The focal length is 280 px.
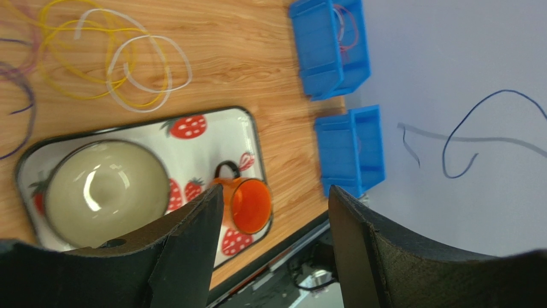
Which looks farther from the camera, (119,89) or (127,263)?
(119,89)

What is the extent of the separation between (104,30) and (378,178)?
0.681m

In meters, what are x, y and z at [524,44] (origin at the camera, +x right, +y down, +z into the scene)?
(0.517, -0.235, 0.575)

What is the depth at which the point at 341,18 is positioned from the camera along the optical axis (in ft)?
2.271

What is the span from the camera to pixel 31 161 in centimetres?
30.5

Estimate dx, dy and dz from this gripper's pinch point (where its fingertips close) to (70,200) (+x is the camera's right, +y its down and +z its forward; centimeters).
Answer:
(-23.9, 3.2, 16.8)

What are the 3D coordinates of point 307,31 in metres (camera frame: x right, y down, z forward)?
(0.066, -0.280, 0.620)

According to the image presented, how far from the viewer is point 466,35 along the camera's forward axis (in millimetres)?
636

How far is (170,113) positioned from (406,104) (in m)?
0.622

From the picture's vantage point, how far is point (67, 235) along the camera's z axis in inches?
11.25

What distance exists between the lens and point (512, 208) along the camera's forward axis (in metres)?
0.656

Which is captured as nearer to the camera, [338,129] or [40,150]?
[40,150]

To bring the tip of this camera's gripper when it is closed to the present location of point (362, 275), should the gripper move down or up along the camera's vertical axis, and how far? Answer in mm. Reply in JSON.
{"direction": "down", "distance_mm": 19}

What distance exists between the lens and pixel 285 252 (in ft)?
2.063

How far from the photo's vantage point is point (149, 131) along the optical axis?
1.323ft

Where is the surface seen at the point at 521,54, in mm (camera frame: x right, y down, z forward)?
(517, -217, 581)

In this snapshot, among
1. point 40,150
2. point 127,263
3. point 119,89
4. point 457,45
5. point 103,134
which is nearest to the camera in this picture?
point 127,263

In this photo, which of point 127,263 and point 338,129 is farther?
point 338,129

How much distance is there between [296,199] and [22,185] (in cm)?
48.5

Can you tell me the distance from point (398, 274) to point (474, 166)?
0.779m

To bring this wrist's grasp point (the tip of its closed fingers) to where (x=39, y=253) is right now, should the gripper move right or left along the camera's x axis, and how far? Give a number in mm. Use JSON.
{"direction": "left", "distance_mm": 32}

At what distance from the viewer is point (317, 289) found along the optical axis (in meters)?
0.681

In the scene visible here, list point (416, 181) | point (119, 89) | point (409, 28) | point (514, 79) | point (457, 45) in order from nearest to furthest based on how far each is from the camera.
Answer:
point (119, 89) → point (514, 79) → point (457, 45) → point (409, 28) → point (416, 181)

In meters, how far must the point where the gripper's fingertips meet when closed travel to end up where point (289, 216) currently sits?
0.502

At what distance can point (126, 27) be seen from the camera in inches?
15.17

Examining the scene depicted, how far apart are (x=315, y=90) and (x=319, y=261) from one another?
0.403m

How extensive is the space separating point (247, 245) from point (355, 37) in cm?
55.1
